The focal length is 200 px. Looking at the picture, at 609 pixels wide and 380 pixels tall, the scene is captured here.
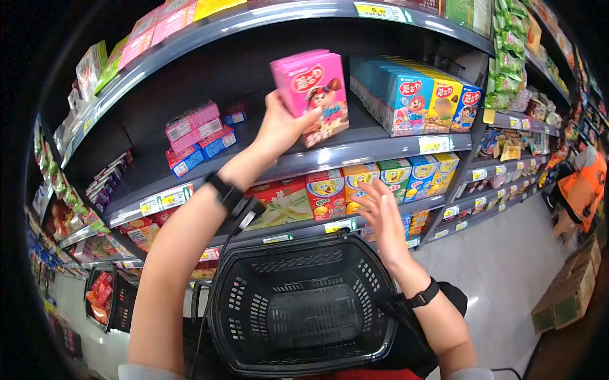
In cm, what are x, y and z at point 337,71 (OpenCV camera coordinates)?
(2.2, -18.9, 23.3)

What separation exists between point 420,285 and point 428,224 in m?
0.598

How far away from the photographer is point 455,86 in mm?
282

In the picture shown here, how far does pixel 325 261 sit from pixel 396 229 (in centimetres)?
39.4

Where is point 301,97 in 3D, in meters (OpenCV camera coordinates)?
(-0.029, -0.148, 0.241)

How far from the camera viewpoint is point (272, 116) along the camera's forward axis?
25.5 cm

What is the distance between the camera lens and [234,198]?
0.782ft

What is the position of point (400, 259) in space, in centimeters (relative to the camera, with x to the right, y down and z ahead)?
(10.9, 7.8, 25.0)

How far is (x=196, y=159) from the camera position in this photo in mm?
370

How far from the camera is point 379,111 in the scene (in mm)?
394

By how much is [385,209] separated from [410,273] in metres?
0.102

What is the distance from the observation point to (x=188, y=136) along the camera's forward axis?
1.177 ft

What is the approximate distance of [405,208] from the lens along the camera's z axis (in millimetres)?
707

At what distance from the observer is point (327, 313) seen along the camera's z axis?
703 mm

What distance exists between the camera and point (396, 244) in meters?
0.248

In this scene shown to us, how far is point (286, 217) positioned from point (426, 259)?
72.0 centimetres
